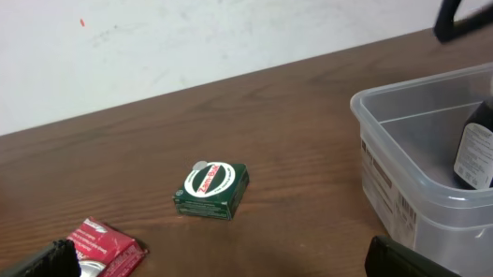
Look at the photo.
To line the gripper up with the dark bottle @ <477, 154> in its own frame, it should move 21 cm to the right and 4 cm down.
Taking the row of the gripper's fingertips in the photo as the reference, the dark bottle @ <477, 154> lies above it.
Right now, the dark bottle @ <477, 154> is 26 cm from the gripper tips.
